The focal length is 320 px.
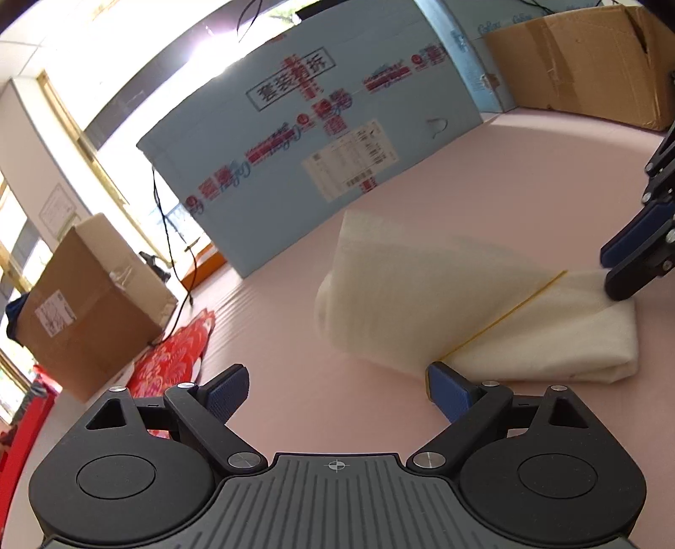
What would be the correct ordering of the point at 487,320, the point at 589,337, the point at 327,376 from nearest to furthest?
the point at 589,337, the point at 487,320, the point at 327,376

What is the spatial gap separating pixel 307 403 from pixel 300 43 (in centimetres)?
45.0

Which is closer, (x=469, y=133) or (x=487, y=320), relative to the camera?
(x=487, y=320)

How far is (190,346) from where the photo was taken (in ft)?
1.29

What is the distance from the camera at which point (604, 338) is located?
104 mm

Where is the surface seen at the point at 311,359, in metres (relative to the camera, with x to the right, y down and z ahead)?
(-0.020, 0.052, 0.239)

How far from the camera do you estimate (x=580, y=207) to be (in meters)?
0.18

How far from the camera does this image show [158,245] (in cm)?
205.5

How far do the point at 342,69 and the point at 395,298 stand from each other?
0.39 m

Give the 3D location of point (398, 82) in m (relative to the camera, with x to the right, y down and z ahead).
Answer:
(0.089, -0.310, 0.387)

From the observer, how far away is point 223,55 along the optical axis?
1.90 m

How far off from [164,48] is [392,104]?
2.54 m

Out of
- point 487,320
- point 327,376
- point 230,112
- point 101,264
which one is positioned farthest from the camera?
point 101,264

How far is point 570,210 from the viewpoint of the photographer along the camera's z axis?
0.19 metres

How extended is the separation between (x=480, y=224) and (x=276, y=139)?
1.003ft

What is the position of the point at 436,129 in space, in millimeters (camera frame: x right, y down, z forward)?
(153, -253, 429)

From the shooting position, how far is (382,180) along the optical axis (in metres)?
0.46

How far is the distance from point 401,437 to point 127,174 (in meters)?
2.55

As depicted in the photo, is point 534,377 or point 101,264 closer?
point 534,377

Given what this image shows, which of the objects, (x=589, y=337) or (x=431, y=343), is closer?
(x=589, y=337)

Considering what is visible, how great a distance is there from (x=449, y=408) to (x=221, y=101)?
0.45 m

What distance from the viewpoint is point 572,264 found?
157mm

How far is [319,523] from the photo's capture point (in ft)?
0.14
